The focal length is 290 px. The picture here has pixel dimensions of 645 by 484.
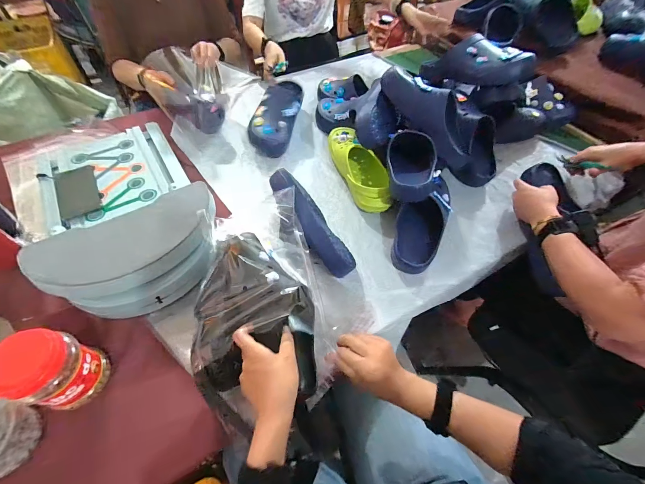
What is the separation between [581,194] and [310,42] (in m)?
1.06

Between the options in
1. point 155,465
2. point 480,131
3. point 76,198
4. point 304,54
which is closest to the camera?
point 155,465

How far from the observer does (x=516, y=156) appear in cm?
81.6

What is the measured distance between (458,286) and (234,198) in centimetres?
55.5

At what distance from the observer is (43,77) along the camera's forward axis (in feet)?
3.67

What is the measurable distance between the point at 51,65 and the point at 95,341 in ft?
6.36

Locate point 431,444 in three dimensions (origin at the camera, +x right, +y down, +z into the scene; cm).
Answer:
(18.8, 34.8, 51.1)

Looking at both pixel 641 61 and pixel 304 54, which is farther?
pixel 304 54

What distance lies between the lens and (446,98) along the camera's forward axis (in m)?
0.66

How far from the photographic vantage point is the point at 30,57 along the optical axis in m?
1.55

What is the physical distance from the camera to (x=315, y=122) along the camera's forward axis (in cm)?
88.1

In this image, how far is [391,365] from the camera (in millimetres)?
428

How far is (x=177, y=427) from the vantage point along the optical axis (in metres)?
0.56

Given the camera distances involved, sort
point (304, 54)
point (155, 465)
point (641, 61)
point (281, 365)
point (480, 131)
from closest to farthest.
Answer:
point (281, 365)
point (155, 465)
point (480, 131)
point (641, 61)
point (304, 54)

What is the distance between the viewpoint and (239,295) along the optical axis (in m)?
0.46

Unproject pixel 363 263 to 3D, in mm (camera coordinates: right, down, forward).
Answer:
(87, 46, 630)

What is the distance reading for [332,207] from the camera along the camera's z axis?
2.332ft

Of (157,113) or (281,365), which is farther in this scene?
(157,113)

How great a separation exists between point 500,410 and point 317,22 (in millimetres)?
1311

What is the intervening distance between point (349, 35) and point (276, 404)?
5.562ft

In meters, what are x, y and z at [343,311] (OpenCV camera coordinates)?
(0.041, 0.134, 0.573)

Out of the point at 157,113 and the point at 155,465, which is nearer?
the point at 155,465

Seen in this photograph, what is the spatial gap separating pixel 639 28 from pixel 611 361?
3.136 ft
